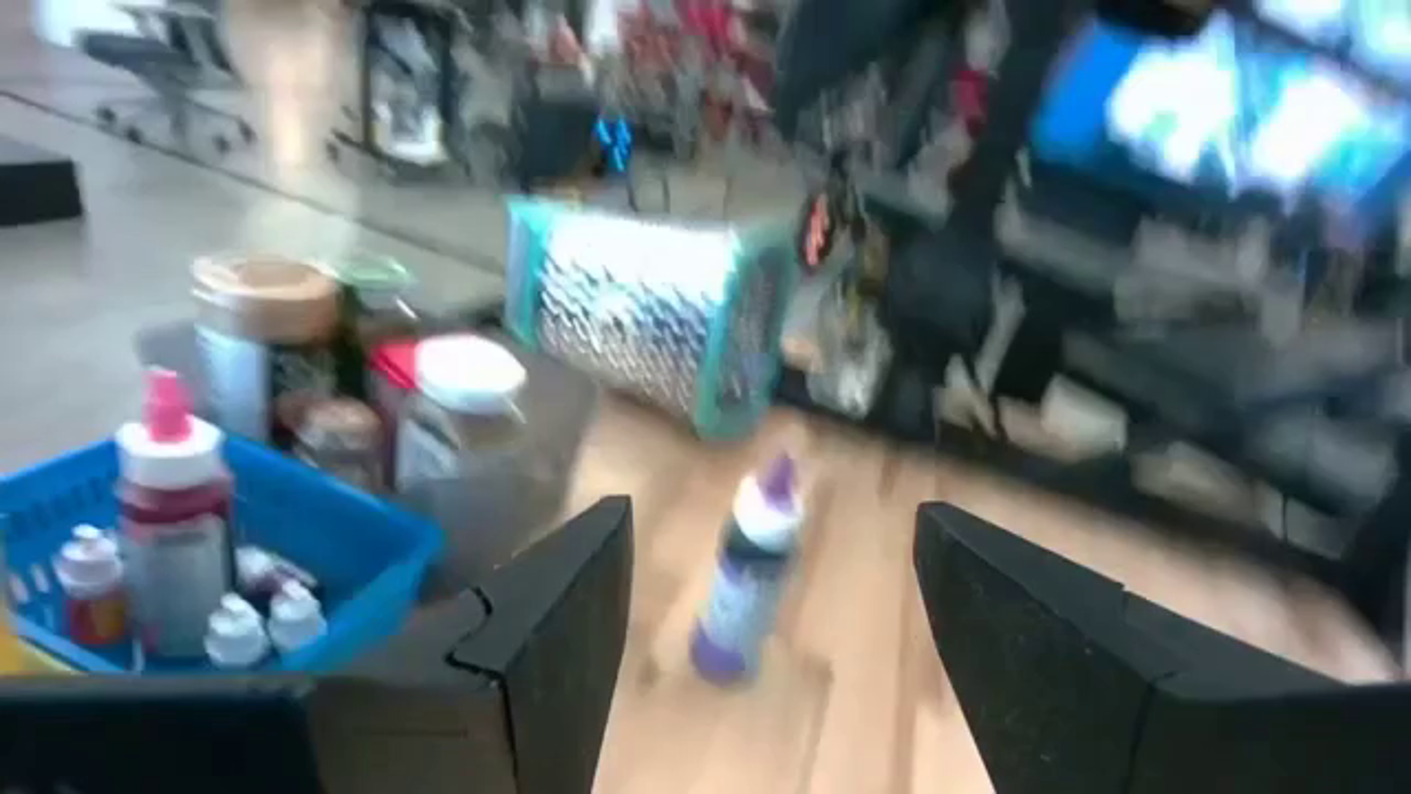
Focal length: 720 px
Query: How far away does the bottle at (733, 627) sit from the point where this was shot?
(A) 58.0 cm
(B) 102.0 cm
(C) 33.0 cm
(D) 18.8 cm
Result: C
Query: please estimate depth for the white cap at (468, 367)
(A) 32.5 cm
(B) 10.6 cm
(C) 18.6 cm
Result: A
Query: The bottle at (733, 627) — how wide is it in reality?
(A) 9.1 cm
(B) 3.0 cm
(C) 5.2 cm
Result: B
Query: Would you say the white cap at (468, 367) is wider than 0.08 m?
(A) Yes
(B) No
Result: B
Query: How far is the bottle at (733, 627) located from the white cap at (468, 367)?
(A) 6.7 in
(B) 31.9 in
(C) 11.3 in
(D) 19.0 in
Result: A
